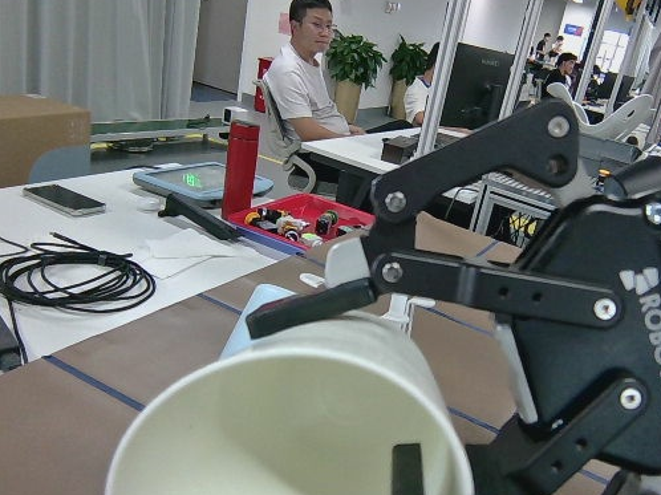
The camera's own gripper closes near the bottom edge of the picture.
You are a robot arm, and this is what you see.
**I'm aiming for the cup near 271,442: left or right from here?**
The side of the gripper that the cup near 271,442 is on is the left.

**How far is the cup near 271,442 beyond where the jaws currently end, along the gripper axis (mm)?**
Along where the gripper points, the separation between its tips and the cup near 271,442 is 41 mm.

